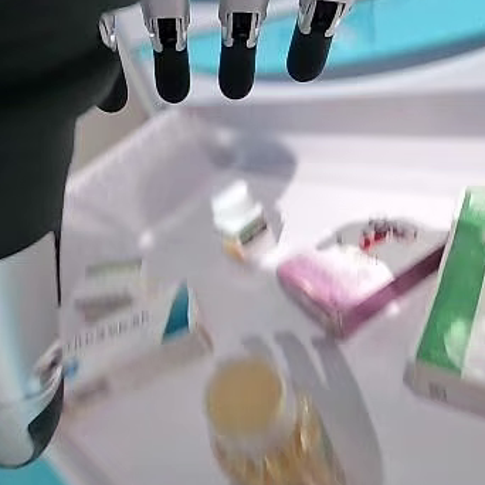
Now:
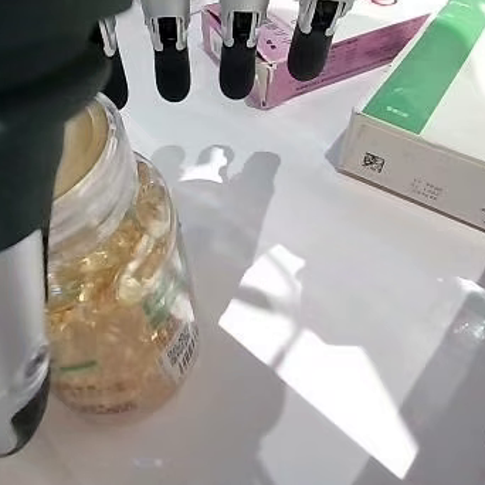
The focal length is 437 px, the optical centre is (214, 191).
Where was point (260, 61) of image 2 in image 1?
[330, 312]
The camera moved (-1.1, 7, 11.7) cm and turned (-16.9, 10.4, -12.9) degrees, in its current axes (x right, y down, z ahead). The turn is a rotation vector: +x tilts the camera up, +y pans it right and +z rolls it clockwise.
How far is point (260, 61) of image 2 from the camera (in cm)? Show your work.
Match in image 1: (330, 312)
Lens distortion: small
With the camera's turn undone = (330, 312) rotated by (16.9, -10.4, 12.9) degrees = (232, 192)
Shift in y = 192 − 61 = 131 px
Pixels from centre = 192 − 191 = 1 px
Depth = (focal length × move down − pixels from centre × move ahead) ÷ shift = (437 × 7 − 1 × 11.7) ÷ 131 = (3059 − 11.7) ÷ 131 = 3047.3 ÷ 131 = 23.3 cm
